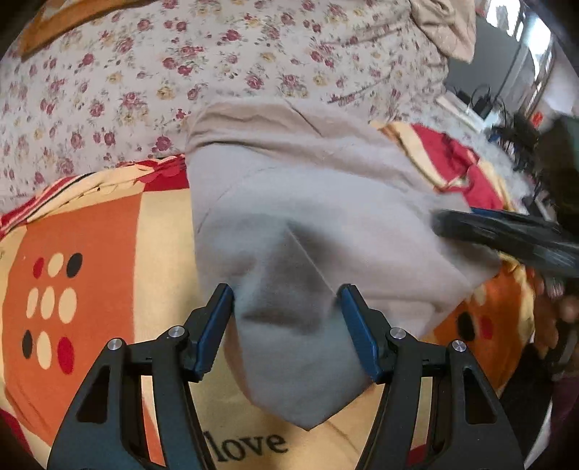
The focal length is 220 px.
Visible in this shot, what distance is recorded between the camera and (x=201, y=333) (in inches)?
2.92

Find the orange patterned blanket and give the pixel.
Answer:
(83, 253)

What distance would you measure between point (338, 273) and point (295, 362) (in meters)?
0.052

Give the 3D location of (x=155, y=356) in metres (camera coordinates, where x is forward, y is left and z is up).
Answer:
(0.058, 0.044, -0.039)

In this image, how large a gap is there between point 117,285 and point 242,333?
144mm

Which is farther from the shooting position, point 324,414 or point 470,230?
point 470,230

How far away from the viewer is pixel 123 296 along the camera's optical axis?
0.505 ft

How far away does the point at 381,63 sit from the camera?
337 millimetres

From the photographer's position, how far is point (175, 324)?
5.92 inches

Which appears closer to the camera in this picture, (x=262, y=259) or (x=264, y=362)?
(x=264, y=362)

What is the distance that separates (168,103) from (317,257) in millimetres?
304

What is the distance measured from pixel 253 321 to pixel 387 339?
0.065 metres

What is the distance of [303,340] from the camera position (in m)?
0.102

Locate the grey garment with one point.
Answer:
[308,224]

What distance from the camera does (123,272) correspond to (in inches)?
6.62

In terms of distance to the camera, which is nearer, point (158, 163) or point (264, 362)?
point (264, 362)

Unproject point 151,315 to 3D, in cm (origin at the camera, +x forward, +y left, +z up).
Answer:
(15.0, 11.0, -6.2)

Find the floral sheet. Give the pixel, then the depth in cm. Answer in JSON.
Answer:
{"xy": [181, 65], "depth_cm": 23.0}

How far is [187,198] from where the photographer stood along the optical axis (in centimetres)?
23.9

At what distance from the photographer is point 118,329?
0.135 meters
